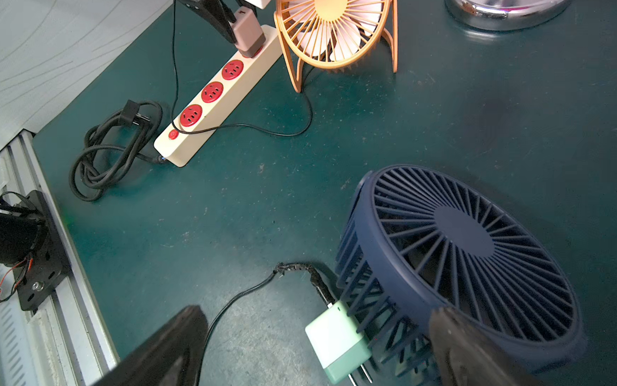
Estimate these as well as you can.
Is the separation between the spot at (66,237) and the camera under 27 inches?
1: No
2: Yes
2: Yes

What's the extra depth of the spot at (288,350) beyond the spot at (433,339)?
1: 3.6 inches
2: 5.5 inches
2: 5.5 inches

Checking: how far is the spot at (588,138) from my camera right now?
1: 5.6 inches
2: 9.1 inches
2: 9.1 inches

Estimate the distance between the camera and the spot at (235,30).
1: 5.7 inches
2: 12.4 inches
2: 12.4 inches

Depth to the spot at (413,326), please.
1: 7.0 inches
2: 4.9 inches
2: 4.9 inches

